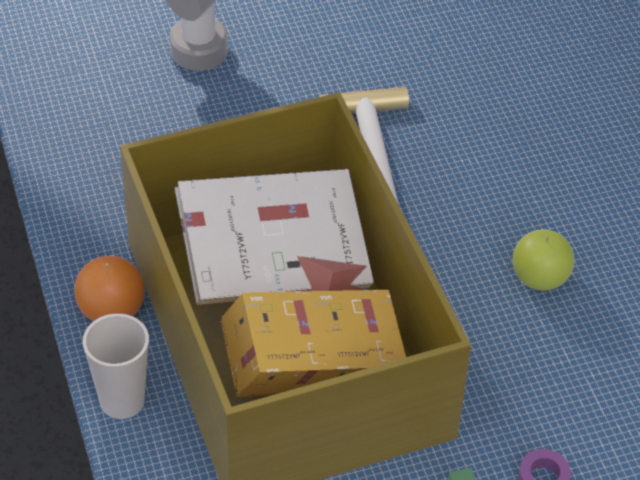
Query: So how far away from us is the book located at (268, 231) in this picture (centimetres)? Just the number.
Result: 193
Query: Quick one: depth of pixel (541, 56) (centimetres)? Just the number.
Result: 231
Query: Range to the box located at (307, 337) (centimetres)? Just the number.
Result: 183
Query: What distance separates the cup located at (118, 348) from the camera (centimetres)? Just the number.
Result: 192
Query: What's the 3D distance the cup located at (118, 348) to the box located at (307, 337) (centimetres)? Just the number.
Result: 22
Query: For this image, is the camera closer to pixel (601, 122) or not, when compared with pixel (314, 249)?
Result: Nope
Query: Please report the distance between the lens and pixel (268, 223). Measure in centimetres. Just the number.
Result: 194
Query: Checking: how far is pixel (314, 350) from my camera right now (centimetres)? Just the number.
Result: 183
